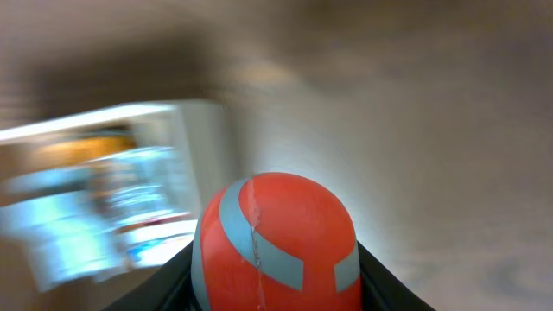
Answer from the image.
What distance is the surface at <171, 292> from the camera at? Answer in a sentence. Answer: In this image, the depth of the surface at <171, 292> is roughly 0.064 m.
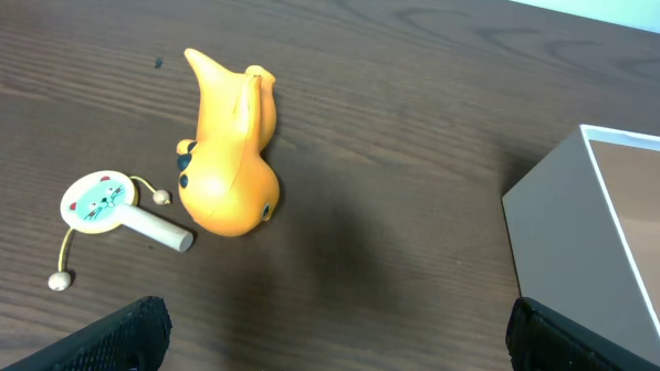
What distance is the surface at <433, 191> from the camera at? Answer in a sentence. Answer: In this image, the depth of the surface at <433, 191> is roughly 0.320 m.
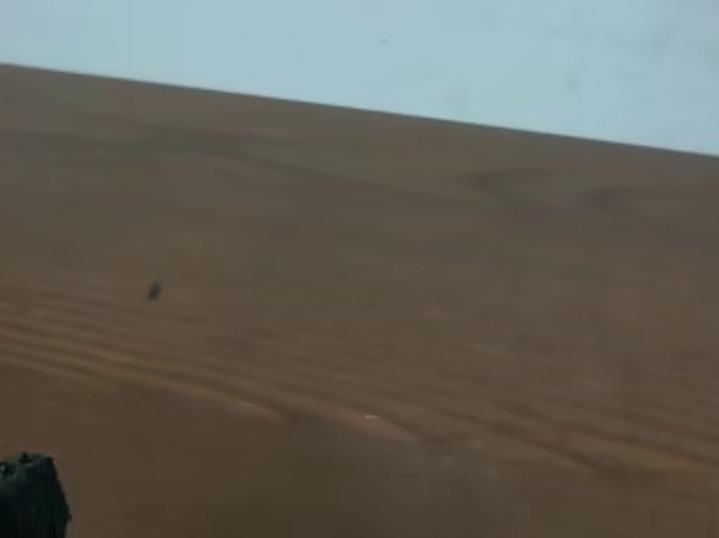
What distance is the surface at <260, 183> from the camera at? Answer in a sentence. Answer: In this image, the depth of the surface at <260, 183> is roughly 0.509 m.
